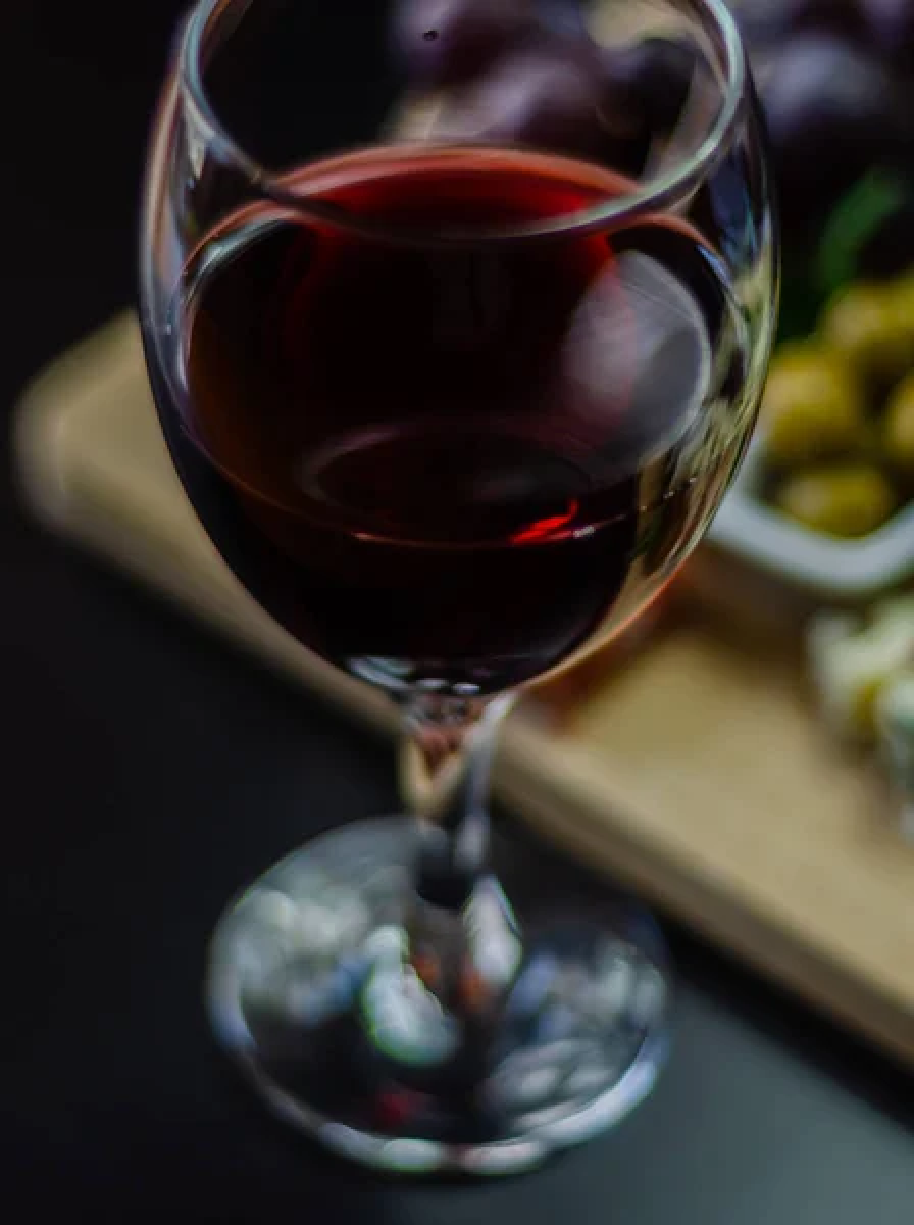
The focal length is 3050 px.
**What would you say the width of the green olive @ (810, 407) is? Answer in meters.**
That'd be about 0.019 meters.

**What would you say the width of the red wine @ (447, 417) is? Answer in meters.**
That'd be about 0.073 meters.

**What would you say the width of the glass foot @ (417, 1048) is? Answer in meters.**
That'd be about 0.070 meters.

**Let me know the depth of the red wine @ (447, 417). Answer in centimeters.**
Close to 39.7 centimeters.

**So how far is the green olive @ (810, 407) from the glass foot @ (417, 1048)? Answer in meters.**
~0.119 meters

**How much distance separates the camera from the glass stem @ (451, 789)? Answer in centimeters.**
Depth: 45.3 centimeters.

